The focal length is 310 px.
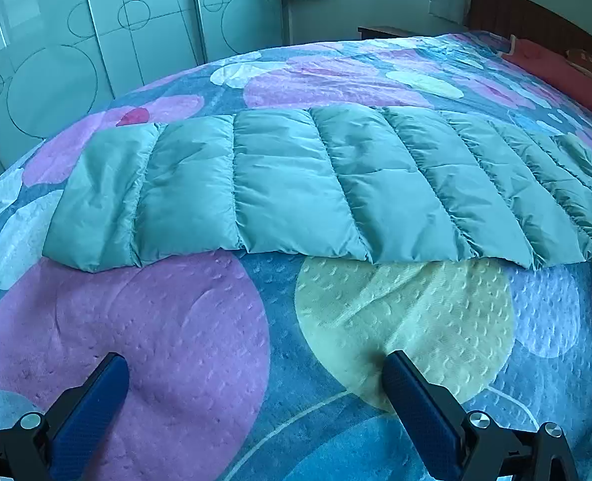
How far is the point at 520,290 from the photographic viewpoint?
130 millimetres

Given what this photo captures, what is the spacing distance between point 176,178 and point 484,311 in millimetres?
166

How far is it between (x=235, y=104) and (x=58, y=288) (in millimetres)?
201

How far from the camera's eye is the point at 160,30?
1376 millimetres

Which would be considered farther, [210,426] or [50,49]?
[50,49]

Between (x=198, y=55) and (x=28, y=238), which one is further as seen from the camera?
(x=198, y=55)

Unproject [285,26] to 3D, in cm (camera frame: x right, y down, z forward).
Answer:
(-1.9, -169.8, 200.2)

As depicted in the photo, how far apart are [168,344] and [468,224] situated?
149mm

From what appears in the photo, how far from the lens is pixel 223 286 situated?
0.410 ft

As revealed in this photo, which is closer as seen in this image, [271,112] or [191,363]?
[191,363]

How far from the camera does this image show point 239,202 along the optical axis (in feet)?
0.460

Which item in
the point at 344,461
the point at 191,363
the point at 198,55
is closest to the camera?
the point at 344,461

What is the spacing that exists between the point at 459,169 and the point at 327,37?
2.289 meters

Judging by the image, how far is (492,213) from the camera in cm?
14.6

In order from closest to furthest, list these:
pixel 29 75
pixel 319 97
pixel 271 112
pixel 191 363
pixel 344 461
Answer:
pixel 344 461 < pixel 191 363 < pixel 271 112 < pixel 319 97 < pixel 29 75

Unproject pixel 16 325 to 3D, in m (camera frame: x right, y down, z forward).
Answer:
(-0.141, 0.040, 0.104)

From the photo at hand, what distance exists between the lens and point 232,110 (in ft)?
0.780

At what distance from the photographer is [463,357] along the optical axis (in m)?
0.108

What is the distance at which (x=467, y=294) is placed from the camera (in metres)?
0.128

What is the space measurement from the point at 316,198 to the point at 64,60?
69.09 inches

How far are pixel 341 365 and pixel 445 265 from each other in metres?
0.073

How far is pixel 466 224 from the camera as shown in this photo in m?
0.140

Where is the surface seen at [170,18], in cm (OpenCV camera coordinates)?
(-67.9, -136.0, 137.6)
